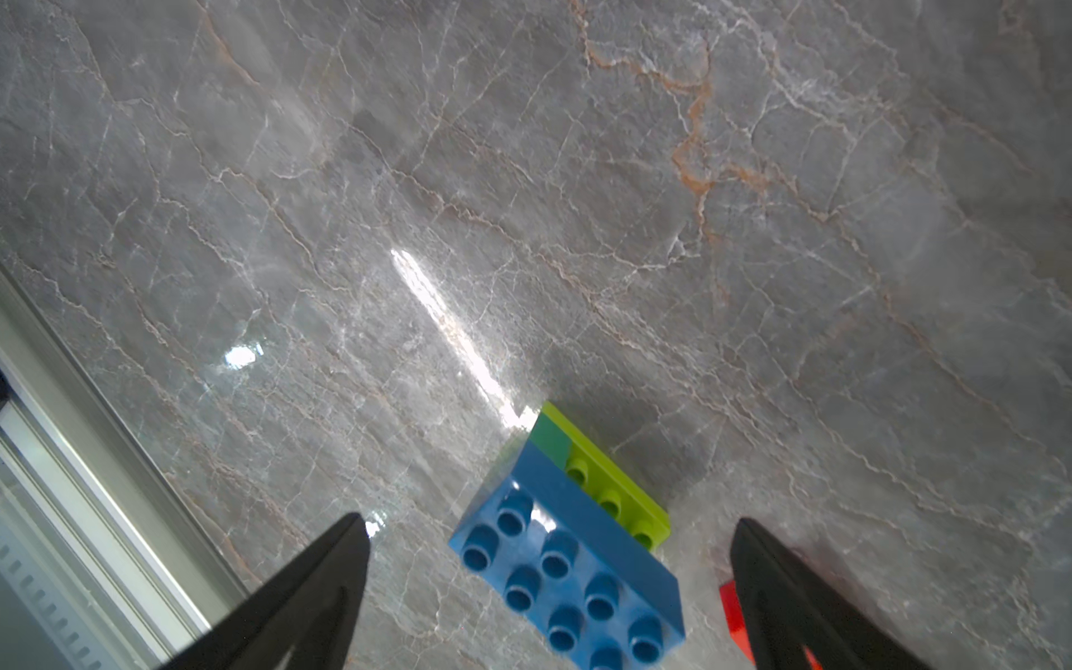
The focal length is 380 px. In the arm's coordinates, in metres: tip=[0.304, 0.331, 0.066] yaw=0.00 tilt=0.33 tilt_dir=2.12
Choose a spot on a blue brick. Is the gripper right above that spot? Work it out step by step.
Blue brick: at (571, 573)
Where the gripper would land: (551, 516)
Gap right in the picture ≈ 0.006 m
Gap up in the picture ≈ -0.013 m
Picture right, in the arm's axes = (cos(yaw), sin(yaw)) = (cos(0.00), sin(0.00)) = (1.000, 0.000)
Picture up, in the arm's axes = (-sin(yaw), cos(yaw)) = (0.000, 1.000)
Move = gap right × picture right + gap up × picture up = 0.006 × (1.000, 0.000) + (-0.013) × (0.000, 1.000) = (0.006, -0.013) m
Target = tip + move = (0.304, 0.331) + (0.006, -0.013) = (0.310, 0.318) m
Distance to move = √(0.006² + (-0.013)²) = 0.014 m
Lined up (within 0.02 m)? 0.014 < 0.02, so yes
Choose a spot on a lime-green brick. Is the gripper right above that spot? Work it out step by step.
Lime-green brick: at (589, 468)
Where the gripper would land: (551, 516)
Gap right in the picture ≈ 0.009 m
Gap up in the picture ≈ -0.006 m, ignoring height (the point only appears above the landing spot because of the viewpoint)
Picture right, in the arm's axes = (cos(yaw), sin(yaw)) = (cos(0.00), sin(0.00)) = (1.000, 0.000)
Picture up, in the arm's axes = (-sin(yaw), cos(yaw)) = (0.000, 1.000)
Move = gap right × picture right + gap up × picture up = 0.009 × (1.000, 0.000) + (-0.006) × (0.000, 1.000) = (0.009, -0.006) m
Target = tip + move = (0.304, 0.331) + (0.009, -0.006) = (0.313, 0.325) m
Distance to move = √(0.009² + (-0.006)²) = 0.011 m
Lined up (within 0.02 m)? 0.011 < 0.02, so yes
